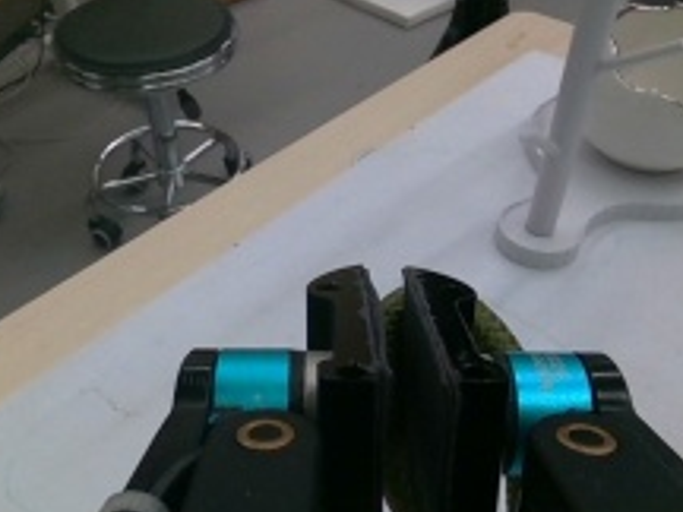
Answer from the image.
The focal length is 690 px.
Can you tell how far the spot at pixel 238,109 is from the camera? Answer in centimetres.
Roughly 186.7 cm.
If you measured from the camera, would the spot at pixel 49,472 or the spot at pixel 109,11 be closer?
The spot at pixel 49,472 is in front.
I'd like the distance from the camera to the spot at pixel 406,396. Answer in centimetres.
Roughly 9.5 cm from the viewpoint.
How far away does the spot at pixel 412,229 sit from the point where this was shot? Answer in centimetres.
Somewhere near 50.4 cm.
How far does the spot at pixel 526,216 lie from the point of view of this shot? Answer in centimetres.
The spot at pixel 526,216 sits about 49.5 cm away.
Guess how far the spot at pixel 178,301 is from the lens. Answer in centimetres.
Roughly 45.1 cm from the viewpoint.
